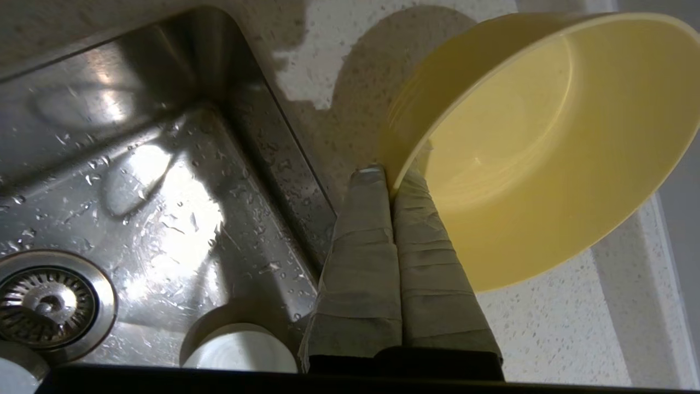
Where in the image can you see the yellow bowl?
(547, 148)

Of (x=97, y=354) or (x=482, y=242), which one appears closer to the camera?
(x=482, y=242)

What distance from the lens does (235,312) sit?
40.3 centimetres

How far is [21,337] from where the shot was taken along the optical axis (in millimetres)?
339

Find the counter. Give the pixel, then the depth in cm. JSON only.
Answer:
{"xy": [552, 322], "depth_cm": 28.6}

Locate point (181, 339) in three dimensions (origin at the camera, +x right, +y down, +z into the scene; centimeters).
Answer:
(-18.7, 15.5, 38.6)

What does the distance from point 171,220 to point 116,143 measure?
9.2 cm

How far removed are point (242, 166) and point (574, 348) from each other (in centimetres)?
35.9

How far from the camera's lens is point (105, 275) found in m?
0.36

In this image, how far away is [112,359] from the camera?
1.212 ft

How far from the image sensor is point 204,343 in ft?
1.22

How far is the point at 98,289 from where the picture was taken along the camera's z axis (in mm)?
356

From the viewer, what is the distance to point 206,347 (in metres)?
0.37

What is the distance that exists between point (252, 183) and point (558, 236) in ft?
1.00

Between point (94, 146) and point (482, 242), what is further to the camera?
point (94, 146)

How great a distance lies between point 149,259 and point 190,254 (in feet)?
0.13

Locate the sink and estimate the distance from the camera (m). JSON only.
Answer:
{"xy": [164, 164], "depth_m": 0.362}

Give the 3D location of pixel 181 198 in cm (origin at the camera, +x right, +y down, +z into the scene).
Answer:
(-17.9, -0.1, 37.2)

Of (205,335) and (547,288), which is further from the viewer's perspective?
(205,335)

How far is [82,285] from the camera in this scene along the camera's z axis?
0.35 meters
